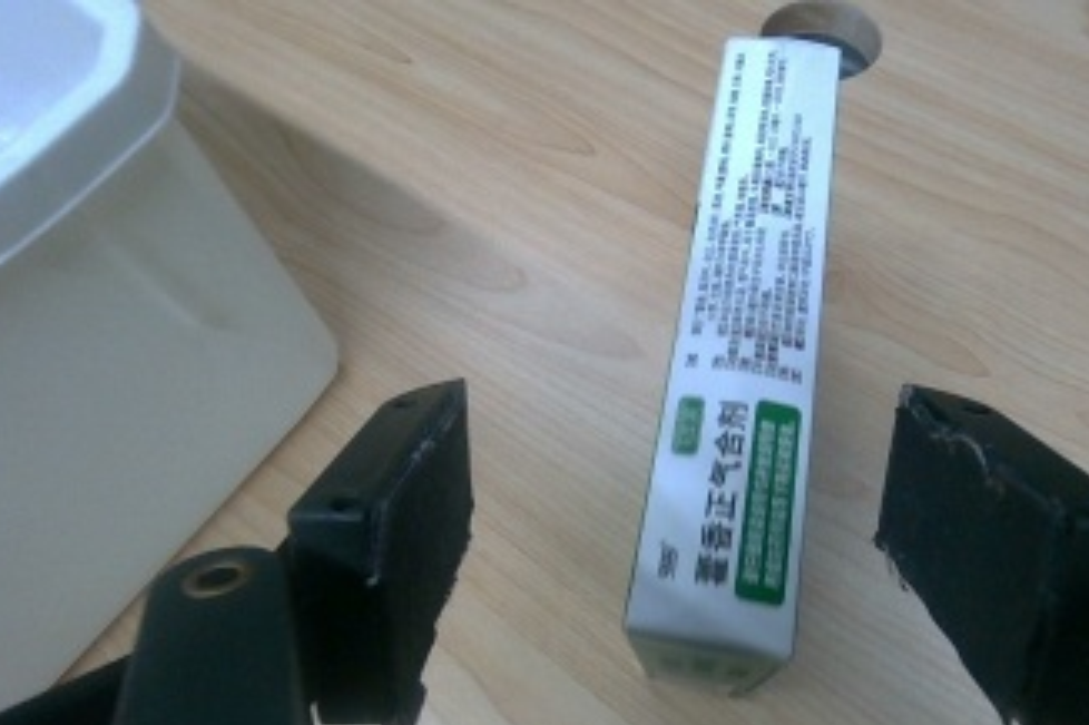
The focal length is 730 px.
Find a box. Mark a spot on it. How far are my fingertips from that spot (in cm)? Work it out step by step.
Where the fingertips would meet: pixel (664, 442), depth ≈ 11.2 cm
Box: pixel (746, 385), depth ≈ 13.4 cm
Ahead = object depth − fingertip depth = 13.4 − 11.2 = 2.2 cm
Right of the fingertips ≈ 1.7 cm
Down from the fingertips ≈ -0.9 cm
Total distance = √(ahead² + right² + down²) = √(2.2² + 1.7² + (-0.9)²) = 2.9 cm
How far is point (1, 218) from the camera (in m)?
0.128
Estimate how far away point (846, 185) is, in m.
0.269
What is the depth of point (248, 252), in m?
0.183
